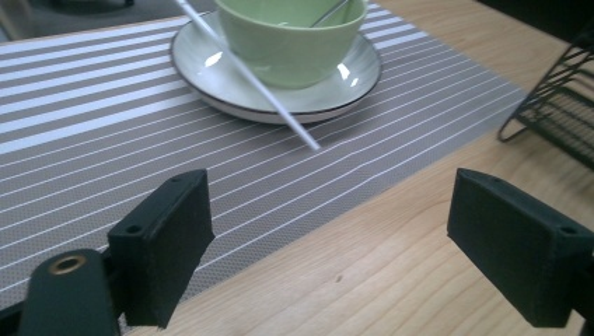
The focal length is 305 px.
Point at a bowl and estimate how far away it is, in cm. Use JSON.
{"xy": [293, 42], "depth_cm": 20.7}
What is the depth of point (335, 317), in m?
0.157
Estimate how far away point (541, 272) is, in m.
0.065
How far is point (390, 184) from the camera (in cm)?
21.8
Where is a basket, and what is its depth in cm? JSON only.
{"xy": [559, 105], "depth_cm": 29.7}
